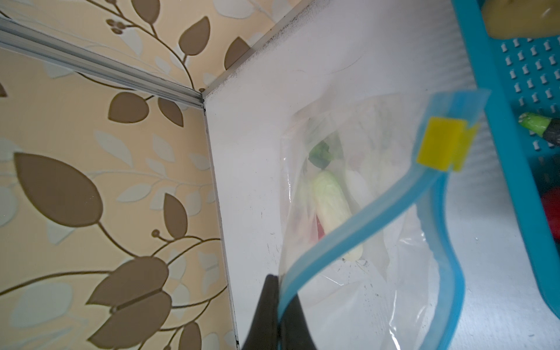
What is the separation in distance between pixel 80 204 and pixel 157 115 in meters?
0.240

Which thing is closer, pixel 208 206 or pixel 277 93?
pixel 277 93

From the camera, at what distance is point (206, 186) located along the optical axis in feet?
1.830

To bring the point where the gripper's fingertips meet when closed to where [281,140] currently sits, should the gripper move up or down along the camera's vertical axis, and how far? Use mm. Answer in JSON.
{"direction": "up", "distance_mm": 118}

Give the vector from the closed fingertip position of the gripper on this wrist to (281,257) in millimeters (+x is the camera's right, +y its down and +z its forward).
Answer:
(6, 110, 310)

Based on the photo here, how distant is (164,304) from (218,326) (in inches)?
6.34

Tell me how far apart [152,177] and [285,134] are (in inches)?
12.55

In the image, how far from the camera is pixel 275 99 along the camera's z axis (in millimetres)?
417

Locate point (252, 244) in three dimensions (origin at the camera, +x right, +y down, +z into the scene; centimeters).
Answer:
(-6.1, 15.1, 45.6)

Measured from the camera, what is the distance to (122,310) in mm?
369

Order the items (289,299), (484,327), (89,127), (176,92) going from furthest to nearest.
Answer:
(176,92)
(89,127)
(484,327)
(289,299)

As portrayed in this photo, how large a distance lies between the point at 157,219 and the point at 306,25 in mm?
494

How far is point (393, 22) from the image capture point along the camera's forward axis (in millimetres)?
284

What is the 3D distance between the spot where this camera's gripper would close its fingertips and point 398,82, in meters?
0.308

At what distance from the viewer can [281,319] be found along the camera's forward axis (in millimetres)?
69

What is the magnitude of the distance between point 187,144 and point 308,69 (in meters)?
0.366

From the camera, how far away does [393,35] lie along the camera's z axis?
0.934 ft

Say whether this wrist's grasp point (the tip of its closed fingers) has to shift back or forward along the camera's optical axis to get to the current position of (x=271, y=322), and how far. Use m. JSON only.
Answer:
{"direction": "back", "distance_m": 0.028}

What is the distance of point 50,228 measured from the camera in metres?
0.315

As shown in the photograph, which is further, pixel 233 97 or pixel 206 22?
pixel 233 97

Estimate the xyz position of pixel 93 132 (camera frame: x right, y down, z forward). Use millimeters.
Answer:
(-363, -77, 382)

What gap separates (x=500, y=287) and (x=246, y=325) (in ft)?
1.540

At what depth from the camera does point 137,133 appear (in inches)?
17.50

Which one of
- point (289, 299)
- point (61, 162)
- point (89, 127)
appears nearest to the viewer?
point (289, 299)

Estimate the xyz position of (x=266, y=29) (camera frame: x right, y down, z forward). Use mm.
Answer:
(-30, -314, 450)

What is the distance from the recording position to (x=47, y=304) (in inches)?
11.77

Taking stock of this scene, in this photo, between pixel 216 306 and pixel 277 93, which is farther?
pixel 216 306
